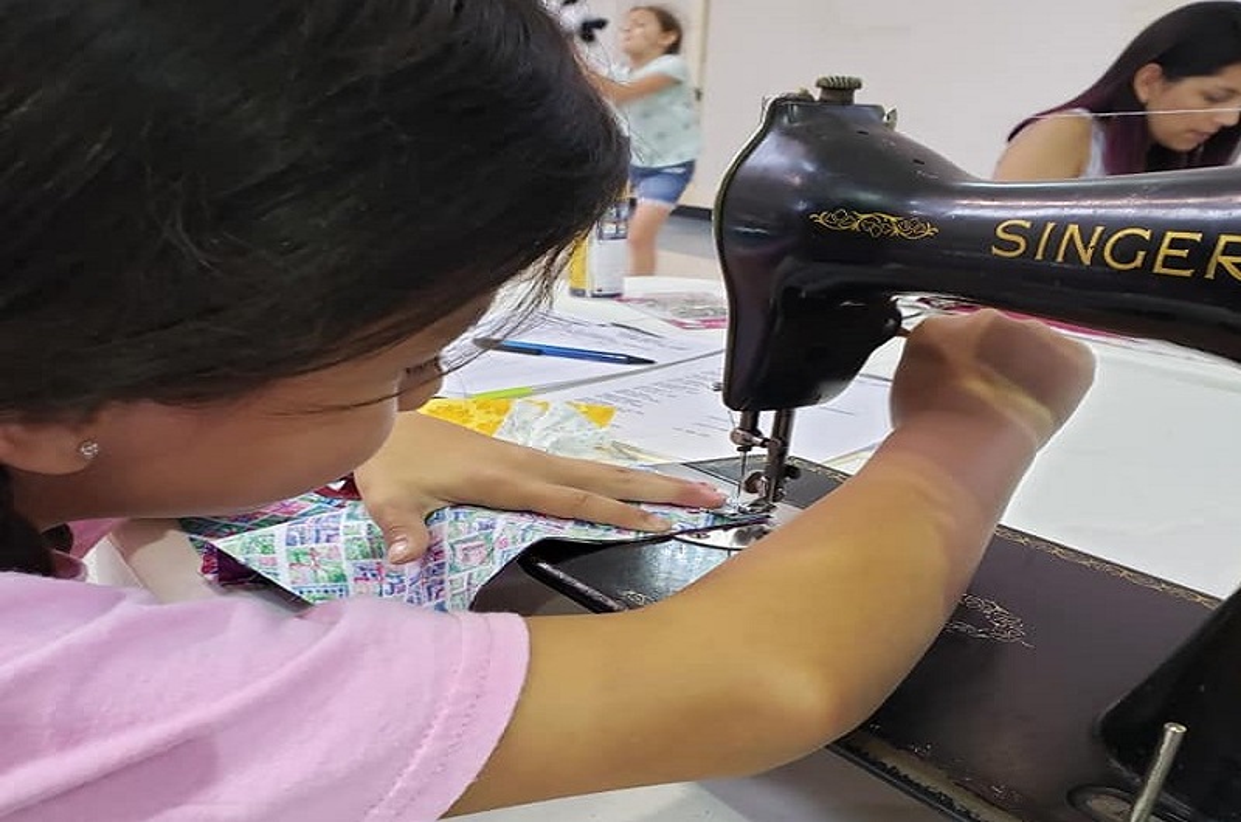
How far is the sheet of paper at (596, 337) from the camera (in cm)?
113.0
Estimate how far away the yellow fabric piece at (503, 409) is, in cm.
89.3
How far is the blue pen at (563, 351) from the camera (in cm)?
115.8
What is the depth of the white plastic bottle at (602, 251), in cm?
152.4
